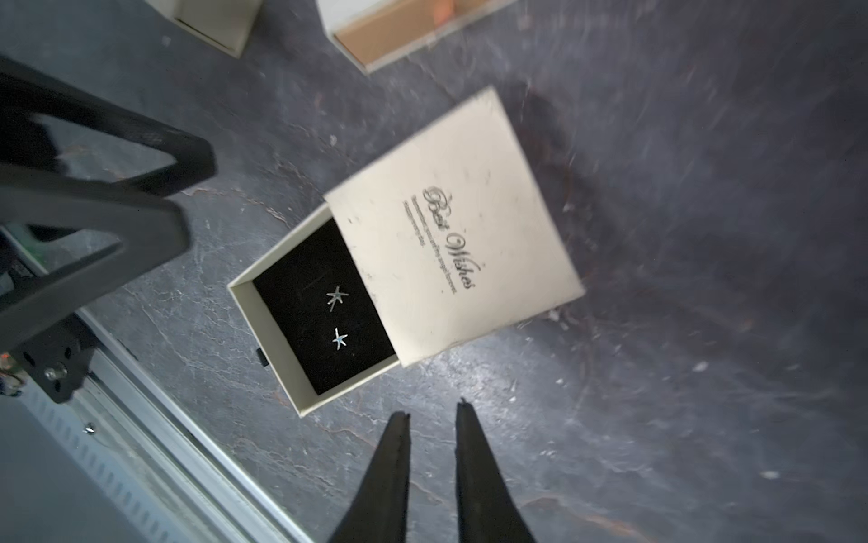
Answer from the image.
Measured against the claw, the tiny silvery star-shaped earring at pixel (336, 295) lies left.
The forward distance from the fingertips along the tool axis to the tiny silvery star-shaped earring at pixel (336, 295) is 7 centimeters.
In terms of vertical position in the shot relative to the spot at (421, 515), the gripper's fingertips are further up.
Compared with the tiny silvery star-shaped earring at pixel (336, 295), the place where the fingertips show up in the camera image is lower.
